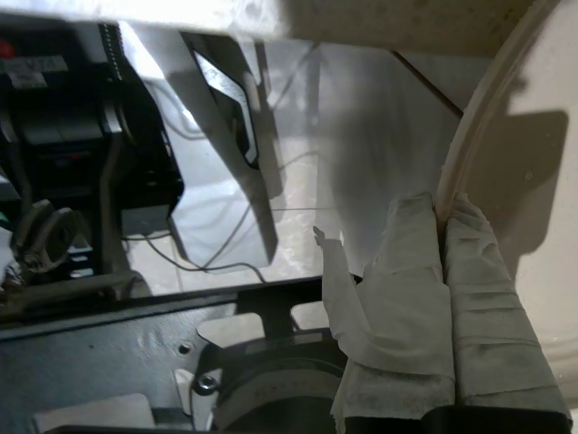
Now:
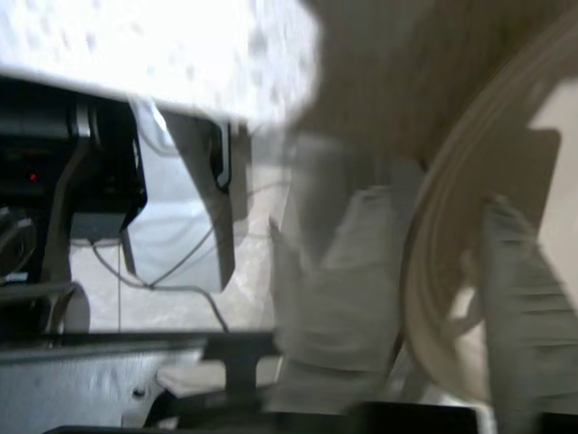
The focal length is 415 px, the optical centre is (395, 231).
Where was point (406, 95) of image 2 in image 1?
out of view
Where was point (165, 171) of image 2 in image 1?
[195, 155]
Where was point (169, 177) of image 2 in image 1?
[200, 160]
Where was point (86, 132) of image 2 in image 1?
[117, 129]
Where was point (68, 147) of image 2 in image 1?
[104, 145]
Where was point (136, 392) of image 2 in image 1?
[182, 348]
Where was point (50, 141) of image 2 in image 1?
[88, 143]
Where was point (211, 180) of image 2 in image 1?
[240, 157]
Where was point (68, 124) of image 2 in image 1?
[99, 123]
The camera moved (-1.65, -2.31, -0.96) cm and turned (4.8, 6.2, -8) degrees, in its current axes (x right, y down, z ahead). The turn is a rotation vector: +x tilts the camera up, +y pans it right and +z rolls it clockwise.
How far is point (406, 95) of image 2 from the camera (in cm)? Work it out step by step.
Match in image 1: out of view, so can't triangulate
Depth by eye ~ 12.7 cm
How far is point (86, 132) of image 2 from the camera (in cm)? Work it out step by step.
Match in image 1: (117, 129)
Lens distortion: small
With the camera's turn undone = (117, 129) rotated by (-4.8, -6.2, 8) degrees = (70, 116)
Shift in x = 70 - 86 = -16 px
Pixels from centre = 70 - 395 = -325 px
Depth = (focal length * move right - pixels from centre * move ahead) / shift = (415 * (-1.65) - (-325) * (-0.96)) / (-16) = (-684.75 - 312) / (-16) = -996.75 / (-16) = 62.3 cm
